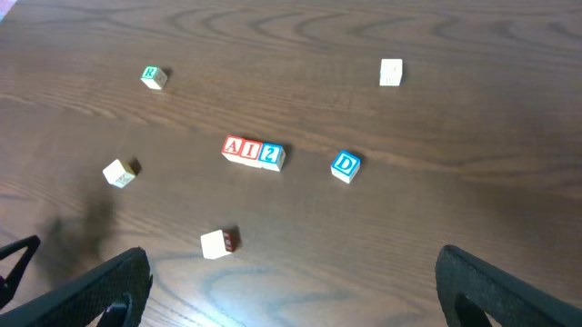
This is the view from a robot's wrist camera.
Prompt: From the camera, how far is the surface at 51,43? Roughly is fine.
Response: Approximately 69 cm

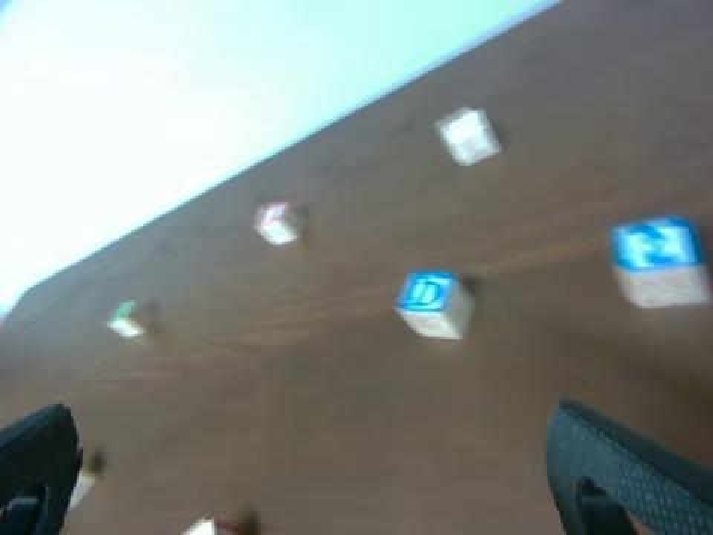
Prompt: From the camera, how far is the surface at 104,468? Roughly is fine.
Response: Approximately 42 cm

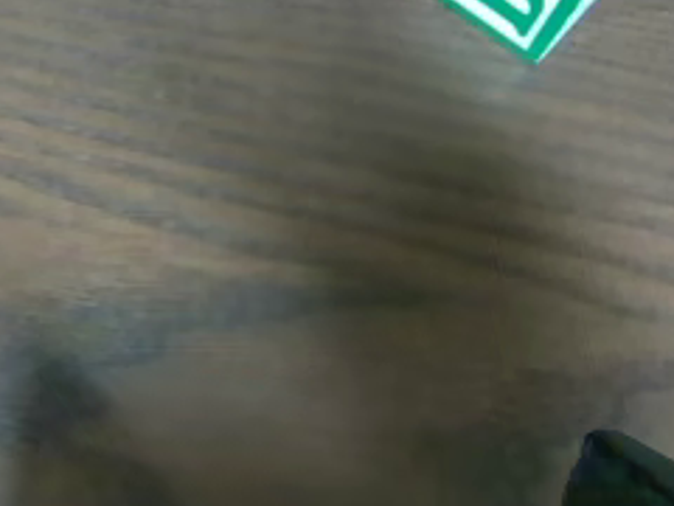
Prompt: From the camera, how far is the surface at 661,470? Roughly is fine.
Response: Approximately 9 cm

